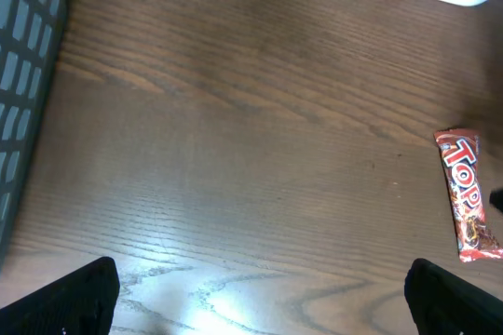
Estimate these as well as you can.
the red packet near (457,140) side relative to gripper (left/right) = right
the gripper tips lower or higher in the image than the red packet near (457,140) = lower
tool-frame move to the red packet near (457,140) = right by 255 mm; down by 66 mm; forward by 292 mm
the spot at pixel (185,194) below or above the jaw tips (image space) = above
